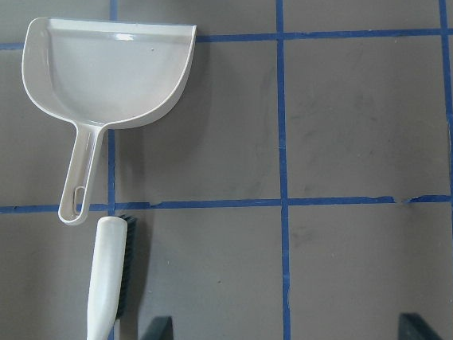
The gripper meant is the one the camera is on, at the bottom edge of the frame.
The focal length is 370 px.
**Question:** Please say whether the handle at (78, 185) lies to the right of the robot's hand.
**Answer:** No.

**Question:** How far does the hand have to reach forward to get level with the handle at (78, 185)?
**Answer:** 30.2 centimetres or so.

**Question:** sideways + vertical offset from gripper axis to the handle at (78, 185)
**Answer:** Go 23.4 centimetres to the left and 3.6 centimetres up.

